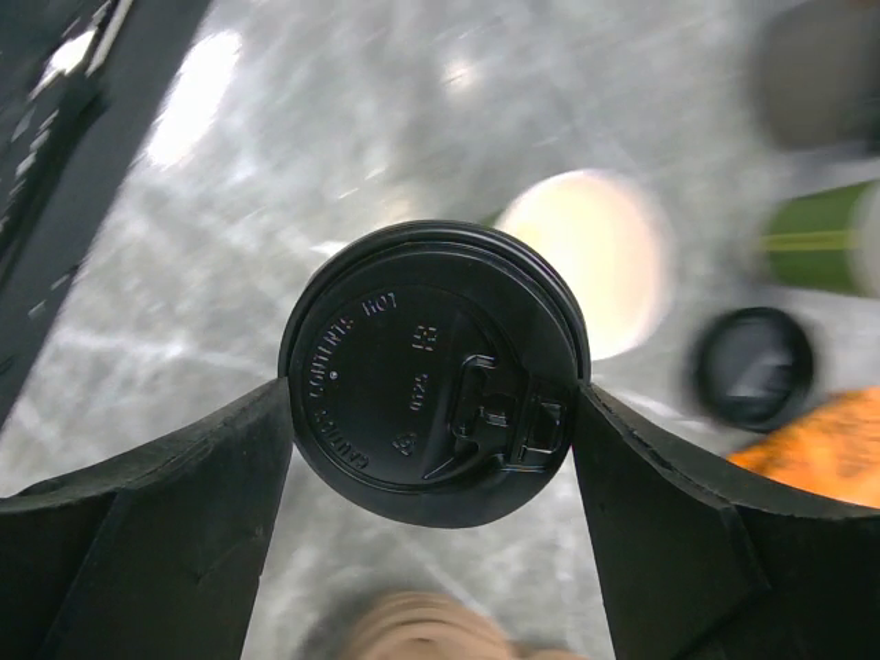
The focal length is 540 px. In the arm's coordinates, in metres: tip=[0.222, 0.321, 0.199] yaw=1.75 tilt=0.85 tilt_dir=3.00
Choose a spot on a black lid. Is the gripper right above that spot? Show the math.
Black lid: at (413, 344)
Going straight down, the gripper lands at: (431, 394)
Error right in the image ~ -0.006 m
Error up in the image ~ 0.014 m
Image right, in the arm's axes = (cos(yaw), sin(yaw)) = (cos(1.75), sin(1.75)) = (-0.178, 0.984)
Image up, in the arm's axes = (-sin(yaw), cos(yaw)) = (-0.984, -0.178)
Move = error right * image right + error up * image up = -0.006 * (-0.178, 0.984) + 0.014 * (-0.984, -0.178) = (-0.013, -0.008) m
Target = tip + move = (0.222, 0.321) + (-0.013, -0.008) = (0.209, 0.313) m
Distance to move = sqrt((-0.013)**2 + (-0.008)**2) = 0.015 m
Lined up (within 0.02 m)? 0.015 < 0.02, so yes
